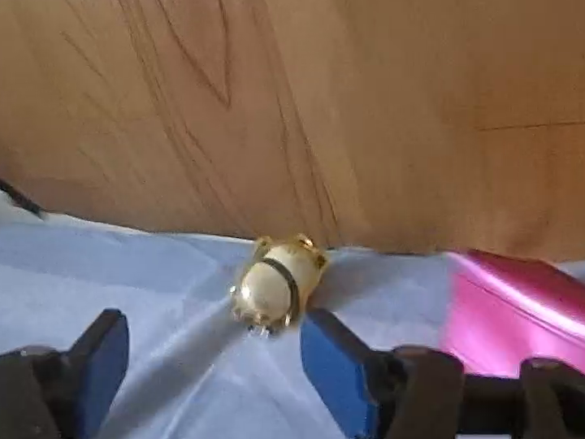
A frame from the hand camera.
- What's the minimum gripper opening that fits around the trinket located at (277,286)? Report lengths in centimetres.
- Around 3.6 cm across.
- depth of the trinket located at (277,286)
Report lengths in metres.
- 0.291 m or so.
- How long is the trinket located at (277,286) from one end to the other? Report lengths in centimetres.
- It's 5.2 cm long.
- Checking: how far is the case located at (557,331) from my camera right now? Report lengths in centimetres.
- 17.5 cm or so.
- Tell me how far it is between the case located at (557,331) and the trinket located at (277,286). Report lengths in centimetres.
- roughly 14.3 cm
